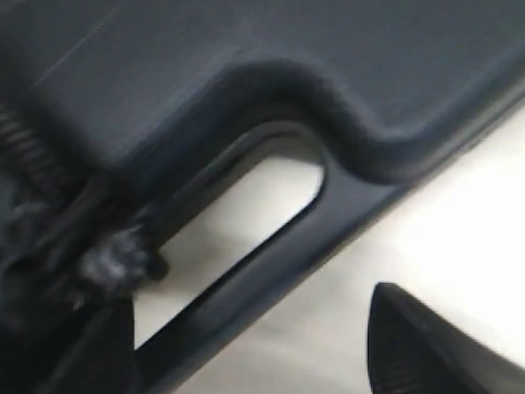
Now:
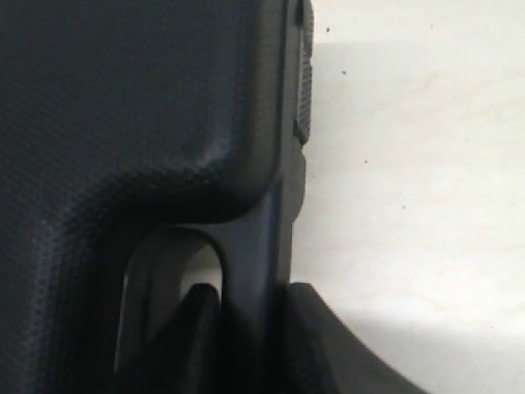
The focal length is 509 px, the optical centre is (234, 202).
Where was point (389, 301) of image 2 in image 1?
out of view
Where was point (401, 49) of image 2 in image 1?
out of view
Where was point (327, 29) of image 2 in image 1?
out of view
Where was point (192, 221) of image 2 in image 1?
moved
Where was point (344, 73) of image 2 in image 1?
out of view
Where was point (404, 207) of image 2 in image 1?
out of view
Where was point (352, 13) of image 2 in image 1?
out of view
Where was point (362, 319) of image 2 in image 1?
out of view
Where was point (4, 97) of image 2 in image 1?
out of view
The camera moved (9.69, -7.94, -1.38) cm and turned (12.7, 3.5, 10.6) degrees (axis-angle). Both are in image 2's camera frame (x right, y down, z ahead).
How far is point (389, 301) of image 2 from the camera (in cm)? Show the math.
In image 1: out of view, so can't triangulate
Depth ≈ 16.9 cm
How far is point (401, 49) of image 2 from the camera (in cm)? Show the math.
In image 1: out of view, so can't triangulate
Depth ≈ 19.3 cm
